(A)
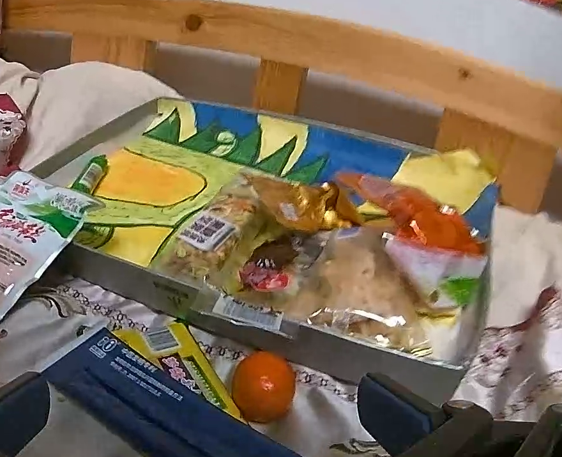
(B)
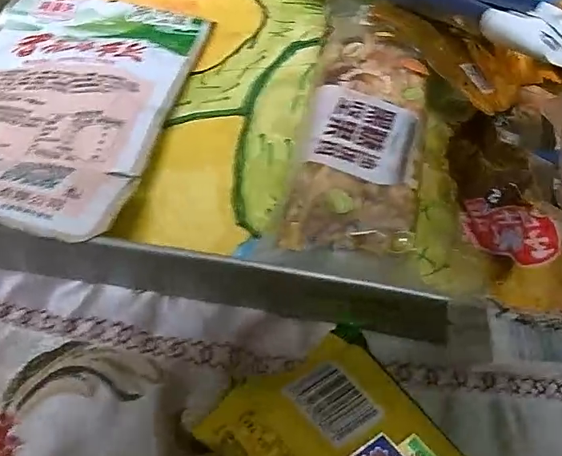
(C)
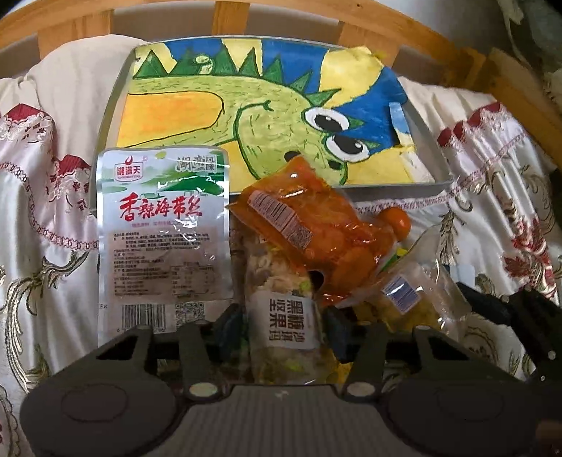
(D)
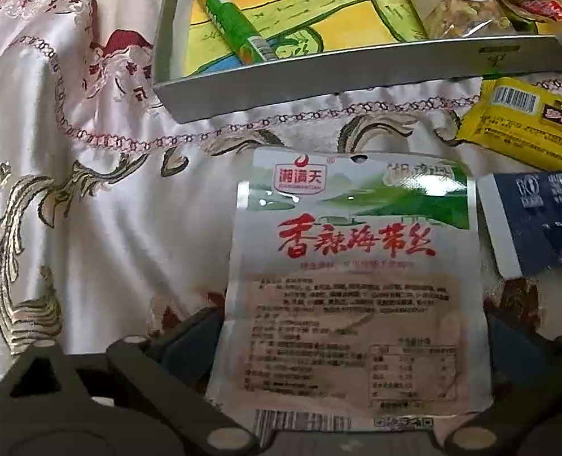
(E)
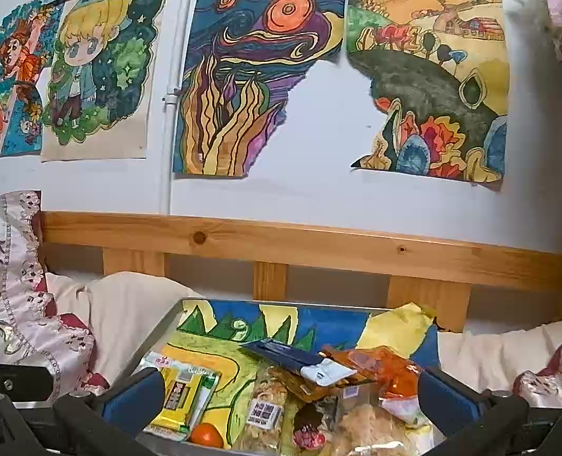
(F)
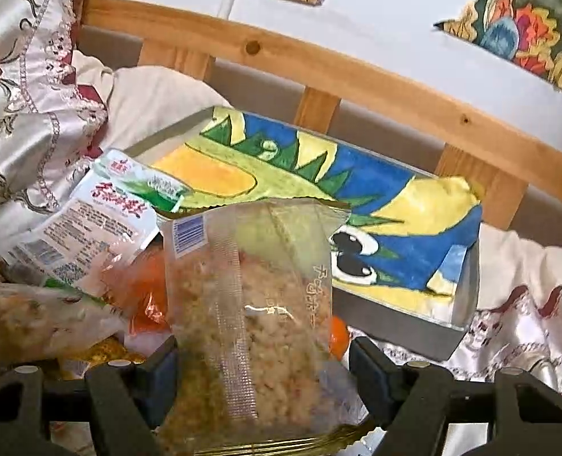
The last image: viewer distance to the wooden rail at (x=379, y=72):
47.8 cm
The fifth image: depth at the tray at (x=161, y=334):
49.4 cm
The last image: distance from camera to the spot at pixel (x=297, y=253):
14.6 cm
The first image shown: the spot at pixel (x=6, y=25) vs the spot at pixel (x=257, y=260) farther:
the spot at pixel (x=6, y=25)
